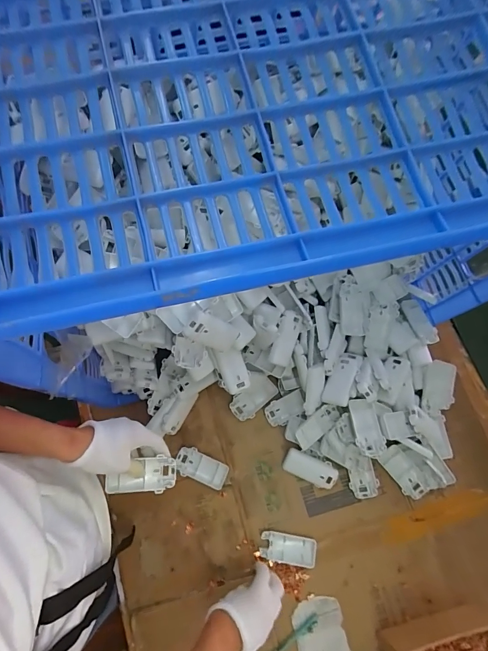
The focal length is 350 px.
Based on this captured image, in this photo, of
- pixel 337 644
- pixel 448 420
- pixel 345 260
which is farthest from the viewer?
pixel 448 420

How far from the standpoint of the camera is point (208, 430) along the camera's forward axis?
2.106 ft

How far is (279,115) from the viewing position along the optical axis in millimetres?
319

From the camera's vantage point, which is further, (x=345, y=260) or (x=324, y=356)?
(x=324, y=356)

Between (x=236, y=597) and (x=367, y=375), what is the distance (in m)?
0.41

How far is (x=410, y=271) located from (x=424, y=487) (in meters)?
0.39

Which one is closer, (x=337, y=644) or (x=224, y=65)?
(x=224, y=65)

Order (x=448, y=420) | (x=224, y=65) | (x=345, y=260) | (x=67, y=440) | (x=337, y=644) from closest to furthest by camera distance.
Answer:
(x=345, y=260)
(x=224, y=65)
(x=67, y=440)
(x=337, y=644)
(x=448, y=420)

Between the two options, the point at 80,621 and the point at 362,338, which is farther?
the point at 362,338

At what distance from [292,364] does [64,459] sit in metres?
0.41

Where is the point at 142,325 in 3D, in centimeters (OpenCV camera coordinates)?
(-14.7, 0.3, 48.8)

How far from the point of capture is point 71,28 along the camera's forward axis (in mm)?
313

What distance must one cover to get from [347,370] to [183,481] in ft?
1.17

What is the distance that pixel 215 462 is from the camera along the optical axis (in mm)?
624

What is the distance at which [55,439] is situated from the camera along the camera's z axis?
1.236ft

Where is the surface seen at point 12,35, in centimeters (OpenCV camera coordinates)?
(-20.8, -25.6, 30.8)

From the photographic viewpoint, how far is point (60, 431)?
382mm

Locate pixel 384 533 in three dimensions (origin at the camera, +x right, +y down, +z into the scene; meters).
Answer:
(0.240, 0.364, 0.613)

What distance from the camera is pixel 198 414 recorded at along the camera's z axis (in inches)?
25.49

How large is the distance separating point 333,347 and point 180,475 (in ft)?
1.17

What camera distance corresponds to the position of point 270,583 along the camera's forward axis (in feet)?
1.70

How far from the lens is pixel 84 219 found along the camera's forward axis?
27.0 centimetres

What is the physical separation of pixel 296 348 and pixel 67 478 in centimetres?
40.0
